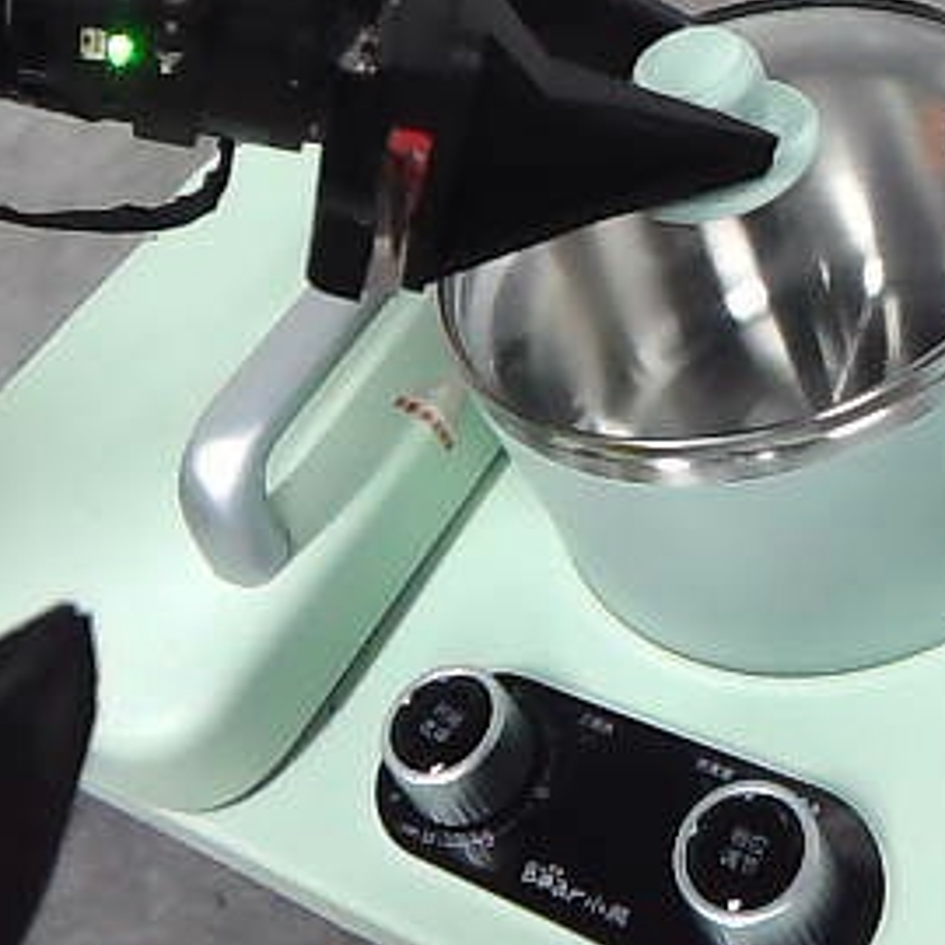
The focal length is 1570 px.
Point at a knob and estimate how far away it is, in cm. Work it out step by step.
Location: (460, 740)
Edges: (413, 687), (505, 806)
Span in the image = √((505 − 413)² + (806 − 687)²) = 150 px
Actual span ≈ 3.7 cm
Depth = focal length × actual span / span in the image = 1570 × 3.7 / 150 = 38.7 cm
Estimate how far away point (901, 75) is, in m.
0.384
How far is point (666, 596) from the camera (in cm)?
37.6
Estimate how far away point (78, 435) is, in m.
0.480
